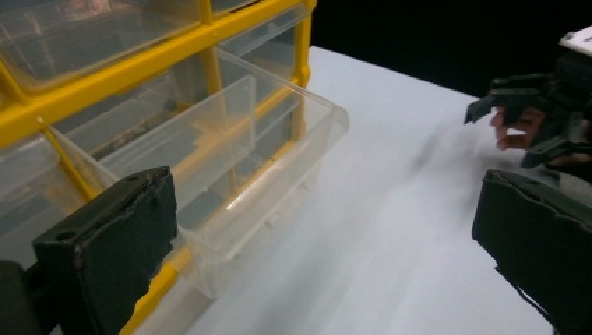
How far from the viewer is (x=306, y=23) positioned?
31.1cm

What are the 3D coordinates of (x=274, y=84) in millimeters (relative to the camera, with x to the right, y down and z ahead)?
(-15, -57, 206)

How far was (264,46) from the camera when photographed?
0.280 meters

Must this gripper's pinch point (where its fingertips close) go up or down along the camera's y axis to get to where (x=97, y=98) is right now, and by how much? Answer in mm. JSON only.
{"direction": "up", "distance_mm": 46}

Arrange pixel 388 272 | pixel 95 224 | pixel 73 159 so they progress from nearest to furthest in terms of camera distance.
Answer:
1. pixel 95 224
2. pixel 73 159
3. pixel 388 272

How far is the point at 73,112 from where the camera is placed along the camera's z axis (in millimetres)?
158

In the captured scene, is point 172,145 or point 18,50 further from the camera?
point 172,145

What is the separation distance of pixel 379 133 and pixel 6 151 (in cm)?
43.6

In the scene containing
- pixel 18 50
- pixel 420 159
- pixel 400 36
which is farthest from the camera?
pixel 400 36

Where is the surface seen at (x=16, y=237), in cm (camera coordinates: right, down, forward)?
(-15.4, 3.9, 16.6)

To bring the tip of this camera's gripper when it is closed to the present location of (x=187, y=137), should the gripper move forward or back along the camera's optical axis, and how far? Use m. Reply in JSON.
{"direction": "forward", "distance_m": 0.077}

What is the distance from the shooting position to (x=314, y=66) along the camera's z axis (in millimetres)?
622

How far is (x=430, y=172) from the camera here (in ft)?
1.401

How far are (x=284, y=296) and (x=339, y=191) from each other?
6.00 inches

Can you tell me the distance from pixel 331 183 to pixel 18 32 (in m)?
0.329

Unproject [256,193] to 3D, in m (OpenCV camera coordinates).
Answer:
(-0.019, 0.012, 0.148)

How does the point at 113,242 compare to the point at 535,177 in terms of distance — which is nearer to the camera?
the point at 113,242

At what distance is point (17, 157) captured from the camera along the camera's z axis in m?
0.143

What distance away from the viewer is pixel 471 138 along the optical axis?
0.484m

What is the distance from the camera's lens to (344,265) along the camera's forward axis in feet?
1.060

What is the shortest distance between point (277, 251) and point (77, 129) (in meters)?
0.219

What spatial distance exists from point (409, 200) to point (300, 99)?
0.254 meters

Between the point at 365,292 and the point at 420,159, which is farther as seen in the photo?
the point at 420,159

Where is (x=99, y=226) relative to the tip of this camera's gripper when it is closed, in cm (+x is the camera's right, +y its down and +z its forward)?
(-4.9, 0.5, -5.2)

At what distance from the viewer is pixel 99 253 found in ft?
0.194

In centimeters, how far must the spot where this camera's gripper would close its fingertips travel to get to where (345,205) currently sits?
27.4

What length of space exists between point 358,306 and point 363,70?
0.472 meters
